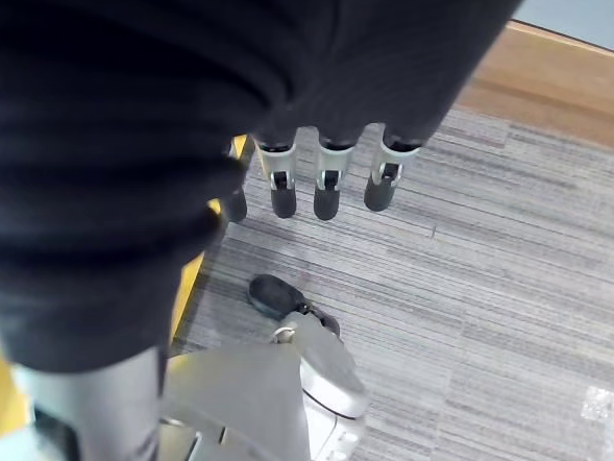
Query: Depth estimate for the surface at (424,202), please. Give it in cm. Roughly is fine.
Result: 57
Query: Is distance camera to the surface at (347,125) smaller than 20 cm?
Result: Yes.
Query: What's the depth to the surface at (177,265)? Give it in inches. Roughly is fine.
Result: 3
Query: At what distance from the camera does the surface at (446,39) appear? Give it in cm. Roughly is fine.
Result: 8
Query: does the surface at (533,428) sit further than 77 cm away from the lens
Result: No.
